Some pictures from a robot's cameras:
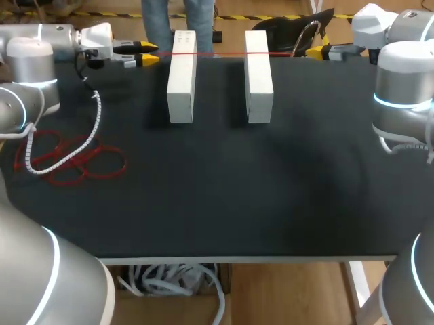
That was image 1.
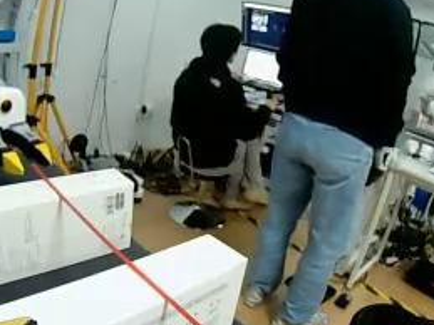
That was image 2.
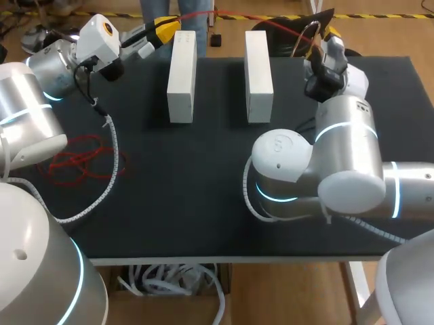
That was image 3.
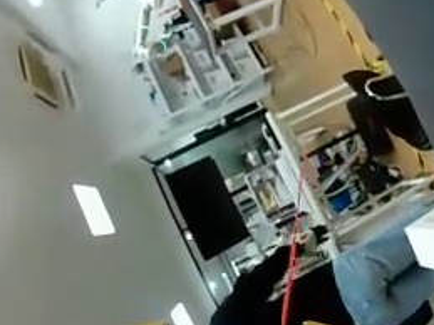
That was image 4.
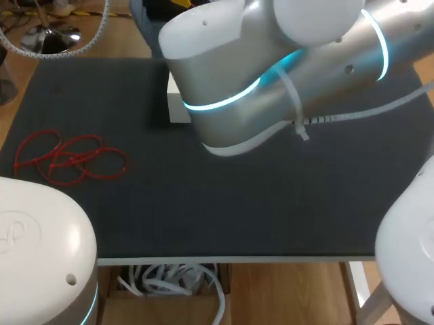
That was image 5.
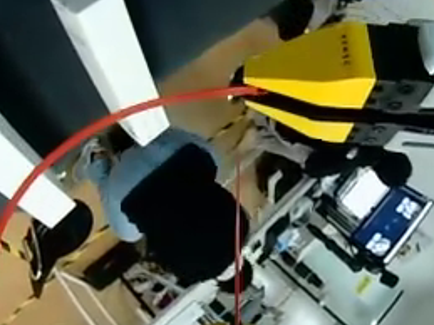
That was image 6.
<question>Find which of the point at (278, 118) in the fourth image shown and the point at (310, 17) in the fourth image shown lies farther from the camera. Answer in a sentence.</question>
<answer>Ranking the point at (278, 118) in the fourth image shown and the point at (310, 17) in the fourth image shown by depth, the farther comes out as the point at (310, 17) in the fourth image shown.</answer>
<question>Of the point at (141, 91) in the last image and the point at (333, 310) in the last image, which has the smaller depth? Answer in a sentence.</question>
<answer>Of the point at (141, 91) in the last image and the point at (333, 310) in the last image, the shallower in depth is the point at (141, 91) in the last image.</answer>
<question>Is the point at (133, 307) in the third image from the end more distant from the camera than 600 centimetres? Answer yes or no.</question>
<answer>No.</answer>
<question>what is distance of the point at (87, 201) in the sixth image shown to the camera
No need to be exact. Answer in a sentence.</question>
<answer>The distance from the camera to the point at (87, 201) in the sixth image shown is 194 centimetres.</answer>
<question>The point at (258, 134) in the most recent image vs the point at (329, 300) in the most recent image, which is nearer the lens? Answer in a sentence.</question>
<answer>Between the point at (329, 300) in the most recent image and the point at (258, 134) in the most recent image, the nearer to the camera turns out to be the point at (258, 134) in the most recent image.</answer>
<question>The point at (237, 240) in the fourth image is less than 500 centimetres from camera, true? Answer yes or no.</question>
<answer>Yes.</answer>
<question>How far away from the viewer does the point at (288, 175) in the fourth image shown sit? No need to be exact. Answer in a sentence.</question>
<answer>The camera is separated from the point at (288, 175) in the fourth image shown by 203 centimetres.</answer>
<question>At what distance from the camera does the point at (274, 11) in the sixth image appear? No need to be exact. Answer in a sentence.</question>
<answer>The camera depth at the point at (274, 11) in the sixth image is 193 centimetres.</answer>
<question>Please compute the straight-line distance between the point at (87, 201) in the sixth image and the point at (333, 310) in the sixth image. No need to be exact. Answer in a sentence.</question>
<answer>The real-world distance between the point at (87, 201) in the sixth image and the point at (333, 310) in the sixth image is approximately 514 centimetres.</answer>
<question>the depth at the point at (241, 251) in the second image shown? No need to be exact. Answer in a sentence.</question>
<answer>The depth of the point at (241, 251) in the second image shown is 201 centimetres.</answer>
